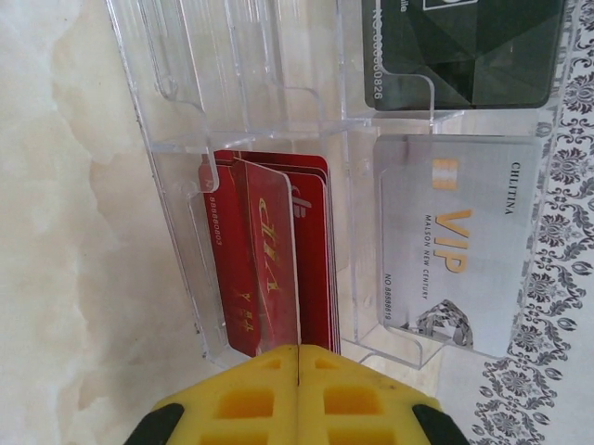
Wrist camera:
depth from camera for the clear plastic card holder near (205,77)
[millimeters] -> 132 millimetres
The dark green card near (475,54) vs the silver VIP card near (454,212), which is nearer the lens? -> the dark green card
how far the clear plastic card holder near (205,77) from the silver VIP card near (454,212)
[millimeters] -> 102 millimetres
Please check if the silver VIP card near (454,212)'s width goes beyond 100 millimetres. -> no
